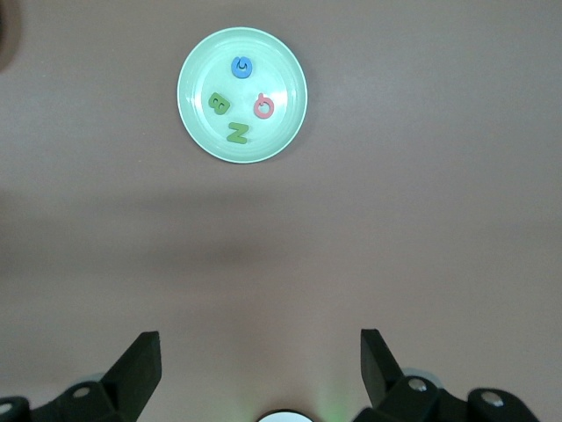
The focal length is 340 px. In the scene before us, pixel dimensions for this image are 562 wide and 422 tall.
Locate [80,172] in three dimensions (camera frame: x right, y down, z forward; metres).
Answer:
(-0.339, -0.066, 0.564)

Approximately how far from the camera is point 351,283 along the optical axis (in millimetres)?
602

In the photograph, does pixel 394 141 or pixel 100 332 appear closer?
pixel 394 141

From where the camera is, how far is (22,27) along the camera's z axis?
517 mm

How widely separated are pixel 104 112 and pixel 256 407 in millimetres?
599

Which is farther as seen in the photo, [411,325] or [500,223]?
[411,325]

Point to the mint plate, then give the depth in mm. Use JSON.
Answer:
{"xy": [194, 65], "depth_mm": 513}

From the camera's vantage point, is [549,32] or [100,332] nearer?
[549,32]

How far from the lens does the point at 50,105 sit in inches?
21.32

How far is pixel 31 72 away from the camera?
53.1 centimetres

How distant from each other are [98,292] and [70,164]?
0.751ft

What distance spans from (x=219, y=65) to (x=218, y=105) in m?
0.059

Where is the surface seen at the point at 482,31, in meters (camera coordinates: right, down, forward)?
(0.305, -0.277, 0.514)

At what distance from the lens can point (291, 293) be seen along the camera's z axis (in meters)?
0.606

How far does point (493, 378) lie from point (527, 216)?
12.45 inches

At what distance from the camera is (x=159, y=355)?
149 mm

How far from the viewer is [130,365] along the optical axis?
12.1cm

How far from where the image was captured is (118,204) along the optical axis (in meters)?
0.575
